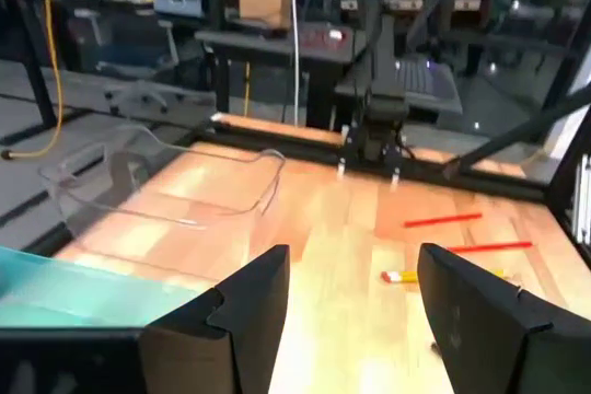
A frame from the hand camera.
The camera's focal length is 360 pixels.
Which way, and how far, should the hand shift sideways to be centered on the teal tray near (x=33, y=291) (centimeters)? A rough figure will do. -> 31 centimeters left, approximately.
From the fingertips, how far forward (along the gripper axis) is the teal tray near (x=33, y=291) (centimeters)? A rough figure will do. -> Looks like 21 centimeters.
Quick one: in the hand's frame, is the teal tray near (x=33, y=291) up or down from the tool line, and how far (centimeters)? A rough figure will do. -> Move 16 centimeters down.
